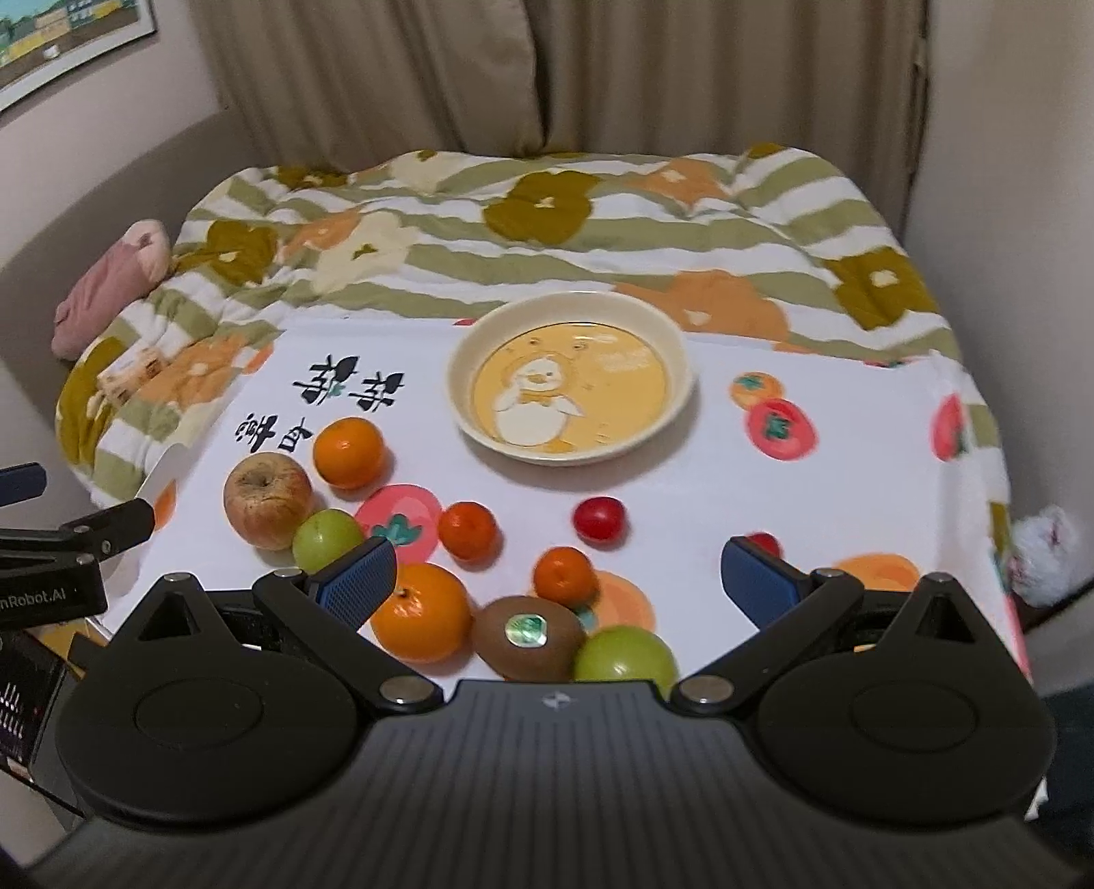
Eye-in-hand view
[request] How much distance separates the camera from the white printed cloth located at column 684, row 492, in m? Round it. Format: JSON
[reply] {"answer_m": 0.35}
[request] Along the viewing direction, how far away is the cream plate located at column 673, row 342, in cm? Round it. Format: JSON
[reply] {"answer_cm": 41}
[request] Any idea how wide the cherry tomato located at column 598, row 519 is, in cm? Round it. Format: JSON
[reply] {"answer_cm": 4}
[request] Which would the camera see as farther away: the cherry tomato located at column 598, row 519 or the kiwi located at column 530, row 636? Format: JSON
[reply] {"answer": "cherry tomato"}
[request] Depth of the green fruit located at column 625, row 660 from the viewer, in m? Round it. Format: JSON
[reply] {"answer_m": 0.23}
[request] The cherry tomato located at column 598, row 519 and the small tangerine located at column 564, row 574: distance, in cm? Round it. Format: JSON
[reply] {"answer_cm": 5}
